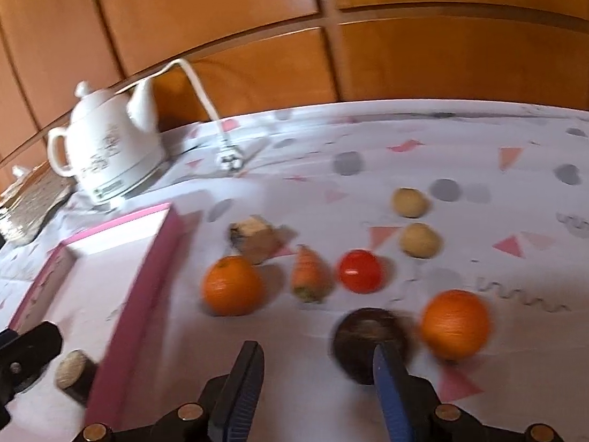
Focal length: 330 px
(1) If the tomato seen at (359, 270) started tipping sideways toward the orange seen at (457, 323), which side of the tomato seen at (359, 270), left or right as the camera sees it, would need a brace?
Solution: right
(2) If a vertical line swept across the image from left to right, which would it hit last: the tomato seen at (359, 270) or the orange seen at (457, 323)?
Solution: the orange
